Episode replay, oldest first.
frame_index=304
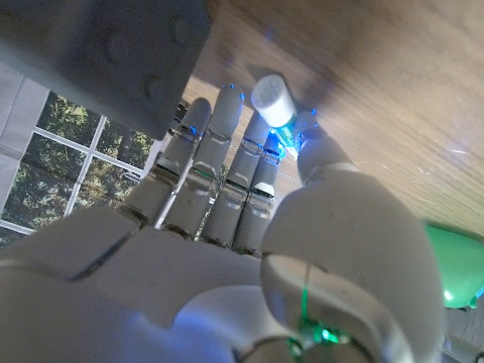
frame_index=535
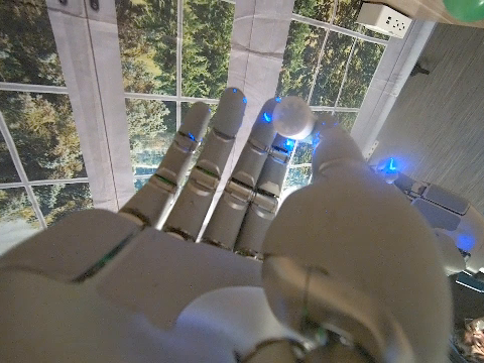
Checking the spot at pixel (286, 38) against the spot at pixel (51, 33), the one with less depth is the spot at pixel (51, 33).
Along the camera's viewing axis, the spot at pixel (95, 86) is 46.7 cm out.
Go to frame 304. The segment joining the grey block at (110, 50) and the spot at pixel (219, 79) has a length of 9.1 cm.
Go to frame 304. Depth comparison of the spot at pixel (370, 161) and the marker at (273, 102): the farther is the spot at pixel (370, 161).
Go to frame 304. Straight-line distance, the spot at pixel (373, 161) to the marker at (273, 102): 9.2 cm.
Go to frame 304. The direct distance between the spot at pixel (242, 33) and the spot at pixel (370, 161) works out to 11.9 cm.
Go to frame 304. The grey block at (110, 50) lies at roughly 6.0 cm from the camera.
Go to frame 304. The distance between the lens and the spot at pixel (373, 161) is 15.7 cm.
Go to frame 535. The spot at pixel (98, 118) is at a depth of 49.7 cm.
